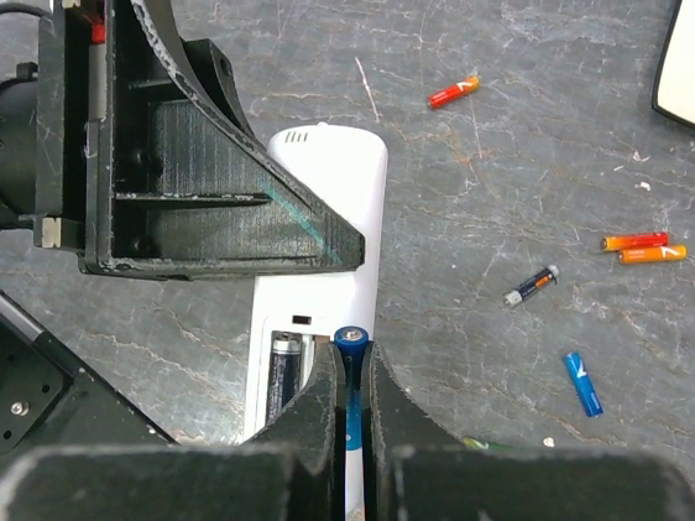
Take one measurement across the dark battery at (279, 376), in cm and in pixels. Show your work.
Actual size ≈ 1.1 cm
Endpoints: (268, 376), (299, 378)
Apparent size = sqrt((299 - 268)^2 + (378 - 376)^2) = 31 px
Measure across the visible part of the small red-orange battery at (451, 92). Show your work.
Actual size ≈ 4.5 cm
Endpoints: (428, 104), (478, 80)
Apparent size = sqrt((478 - 428)^2 + (104 - 80)^2) = 55 px
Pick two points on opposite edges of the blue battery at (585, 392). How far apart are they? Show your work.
Actual size ≈ 4.1 cm
Endpoints: (570, 354), (595, 415)
Apparent size = sqrt((595 - 570)^2 + (415 - 354)^2) = 66 px
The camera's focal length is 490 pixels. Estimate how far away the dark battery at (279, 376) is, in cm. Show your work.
Depth = focal length * actual size / apparent size = 490 * 1.1 / 31 = 17.4 cm
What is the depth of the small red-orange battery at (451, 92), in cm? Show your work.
Depth = focal length * actual size / apparent size = 490 * 4.5 / 55 = 40.1 cm
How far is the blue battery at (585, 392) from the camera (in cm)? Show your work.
Depth = focal length * actual size / apparent size = 490 * 4.1 / 66 = 30.4 cm
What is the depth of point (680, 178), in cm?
35.6
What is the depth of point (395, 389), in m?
0.108
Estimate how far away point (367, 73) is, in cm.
40.9
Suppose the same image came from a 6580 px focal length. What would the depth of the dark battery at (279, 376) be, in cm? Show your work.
Depth = focal length * actual size / apparent size = 6580 * 1.1 / 31 = 233.5 cm
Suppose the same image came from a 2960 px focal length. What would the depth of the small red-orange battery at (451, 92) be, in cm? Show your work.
Depth = focal length * actual size / apparent size = 2960 * 4.5 / 55 = 242.2 cm
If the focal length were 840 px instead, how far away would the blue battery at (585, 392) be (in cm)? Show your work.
Depth = focal length * actual size / apparent size = 840 * 4.1 / 66 = 52.2 cm
